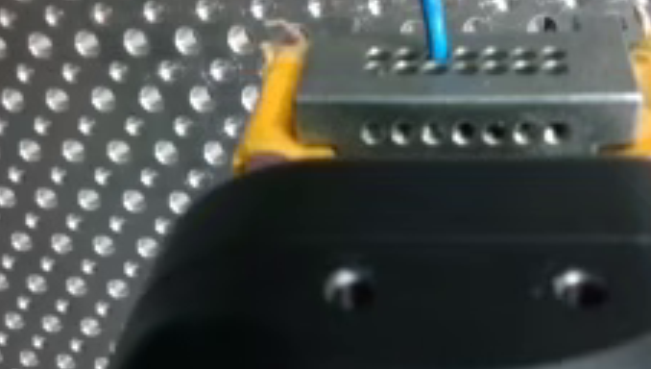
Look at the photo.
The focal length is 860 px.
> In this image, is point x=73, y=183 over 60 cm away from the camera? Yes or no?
no
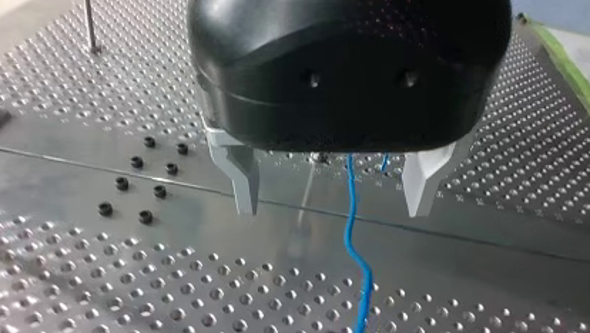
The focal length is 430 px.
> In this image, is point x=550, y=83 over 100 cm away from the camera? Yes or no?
no
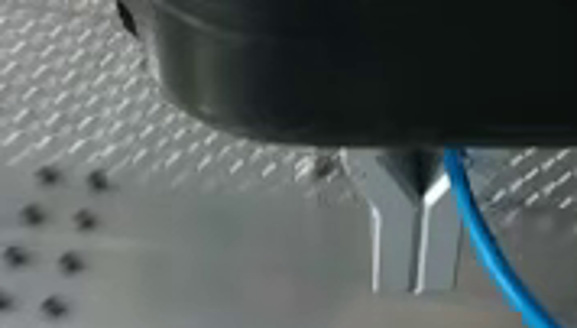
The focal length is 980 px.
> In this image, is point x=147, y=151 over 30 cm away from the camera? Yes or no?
yes
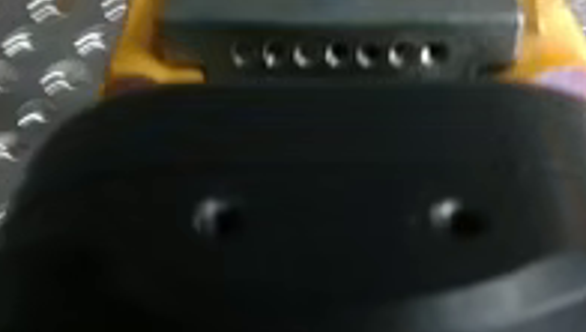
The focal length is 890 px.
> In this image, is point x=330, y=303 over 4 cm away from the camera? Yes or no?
yes
